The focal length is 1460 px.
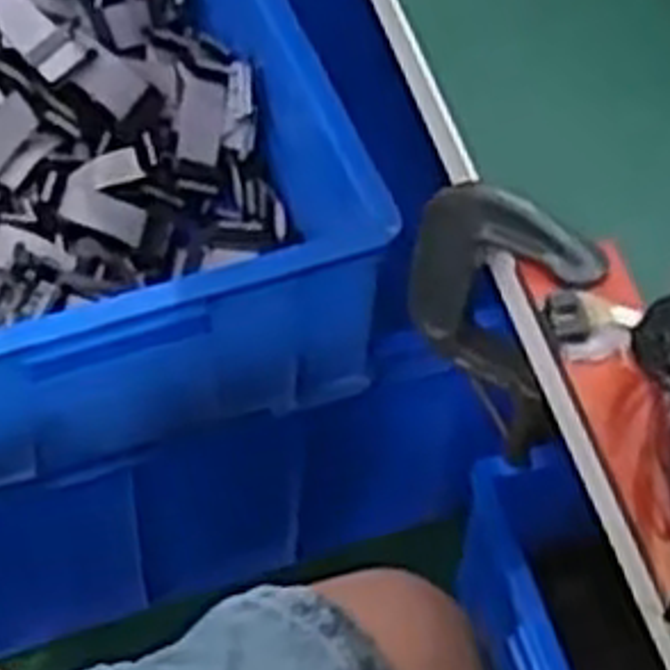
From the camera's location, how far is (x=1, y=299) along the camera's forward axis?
929mm

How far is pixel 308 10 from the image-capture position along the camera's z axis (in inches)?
47.19

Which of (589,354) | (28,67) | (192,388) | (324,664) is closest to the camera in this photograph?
(589,354)

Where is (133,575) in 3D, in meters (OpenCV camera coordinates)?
(-0.157, 0.186, 1.132)

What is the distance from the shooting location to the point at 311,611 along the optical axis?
0.62 metres

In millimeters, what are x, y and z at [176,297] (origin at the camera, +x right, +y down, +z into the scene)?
(-88, -21, 809)

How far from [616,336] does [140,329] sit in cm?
42.9

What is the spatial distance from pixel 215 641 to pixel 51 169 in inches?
18.98

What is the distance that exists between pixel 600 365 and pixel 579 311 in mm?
17

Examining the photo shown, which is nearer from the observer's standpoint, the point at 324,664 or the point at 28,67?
the point at 324,664

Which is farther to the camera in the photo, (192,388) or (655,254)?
(192,388)

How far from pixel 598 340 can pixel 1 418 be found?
0.49 metres

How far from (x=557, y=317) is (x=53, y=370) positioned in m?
0.44

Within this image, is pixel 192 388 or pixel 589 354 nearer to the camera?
pixel 589 354

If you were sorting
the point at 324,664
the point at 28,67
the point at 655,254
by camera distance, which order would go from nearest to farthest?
the point at 655,254, the point at 324,664, the point at 28,67

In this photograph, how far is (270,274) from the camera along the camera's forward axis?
0.83 m

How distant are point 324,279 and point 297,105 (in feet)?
0.62

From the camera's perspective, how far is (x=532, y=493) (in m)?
1.06

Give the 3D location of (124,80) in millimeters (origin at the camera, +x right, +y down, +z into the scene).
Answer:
(-152, -183, 1040)

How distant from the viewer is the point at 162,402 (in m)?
0.89

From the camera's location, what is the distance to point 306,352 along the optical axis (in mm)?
910

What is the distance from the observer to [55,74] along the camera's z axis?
1010mm

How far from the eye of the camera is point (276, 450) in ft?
3.54
